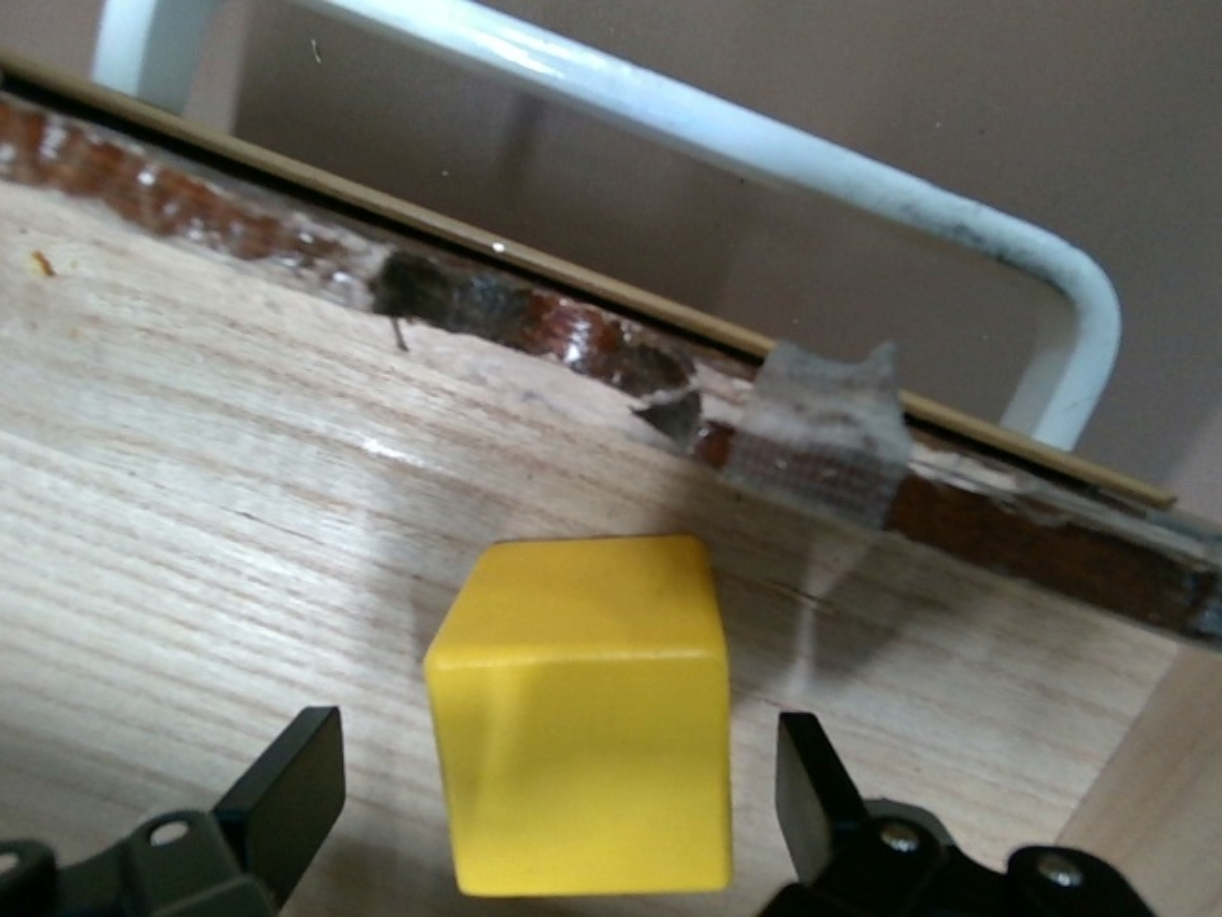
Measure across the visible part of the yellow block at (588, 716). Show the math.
Physical size ~ 4.8 cm
Edge pixels: (434, 721), (728, 712)
Size in pixels = sqrt((728 - 434)**2 + (721 - 712)**2) = 294 px
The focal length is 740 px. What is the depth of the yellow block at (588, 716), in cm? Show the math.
Depth = focal length * physical size / size in pixels = 740 * 4.8 / 294 = 12.1 cm
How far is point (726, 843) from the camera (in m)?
0.125
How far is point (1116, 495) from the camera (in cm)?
10.1
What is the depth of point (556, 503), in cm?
16.1
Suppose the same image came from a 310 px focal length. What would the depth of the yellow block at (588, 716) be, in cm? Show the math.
Depth = focal length * physical size / size in pixels = 310 * 4.8 / 294 = 5.1 cm
